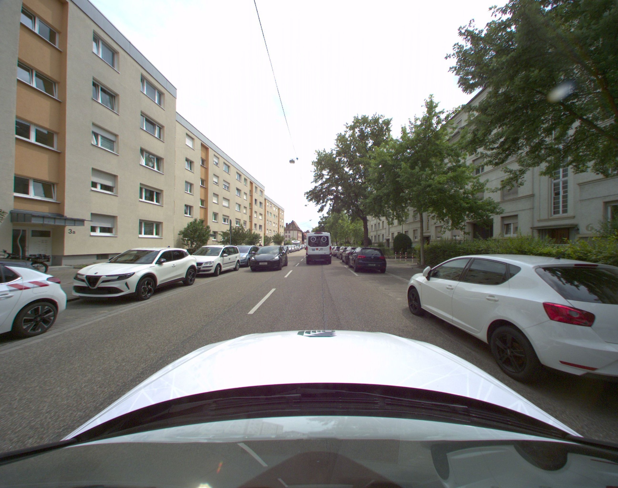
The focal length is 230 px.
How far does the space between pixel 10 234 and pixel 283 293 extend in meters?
13.5

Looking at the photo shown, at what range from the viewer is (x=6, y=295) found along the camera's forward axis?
12.6 ft

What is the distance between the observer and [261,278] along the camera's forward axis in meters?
11.0

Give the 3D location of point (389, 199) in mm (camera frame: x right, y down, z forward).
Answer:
(6193, -3458, 18756)

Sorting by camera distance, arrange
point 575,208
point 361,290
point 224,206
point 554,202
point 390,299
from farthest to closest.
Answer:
point 224,206 → point 554,202 → point 575,208 → point 361,290 → point 390,299

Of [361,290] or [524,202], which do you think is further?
[524,202]

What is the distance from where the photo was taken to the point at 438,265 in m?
4.65

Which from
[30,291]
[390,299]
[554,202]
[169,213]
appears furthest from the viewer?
[169,213]

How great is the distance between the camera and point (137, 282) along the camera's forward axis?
6675 mm

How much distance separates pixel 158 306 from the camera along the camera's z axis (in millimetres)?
6342

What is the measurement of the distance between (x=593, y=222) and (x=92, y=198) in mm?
29345

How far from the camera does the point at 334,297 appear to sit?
687cm

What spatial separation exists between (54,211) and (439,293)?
18501 millimetres

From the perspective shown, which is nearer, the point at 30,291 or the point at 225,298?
the point at 30,291

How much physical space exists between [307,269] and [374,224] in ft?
166

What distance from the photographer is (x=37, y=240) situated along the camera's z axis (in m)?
12.2

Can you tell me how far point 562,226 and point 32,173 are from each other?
29833 millimetres

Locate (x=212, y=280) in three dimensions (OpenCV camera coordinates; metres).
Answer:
(-4.85, 1.78, 11.13)

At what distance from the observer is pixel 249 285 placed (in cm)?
917

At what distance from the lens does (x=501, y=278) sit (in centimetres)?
309

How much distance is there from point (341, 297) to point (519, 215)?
19.0 metres

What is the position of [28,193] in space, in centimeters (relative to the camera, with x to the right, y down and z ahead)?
(-1421, -241, 1155)

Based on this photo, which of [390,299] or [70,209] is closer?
[390,299]
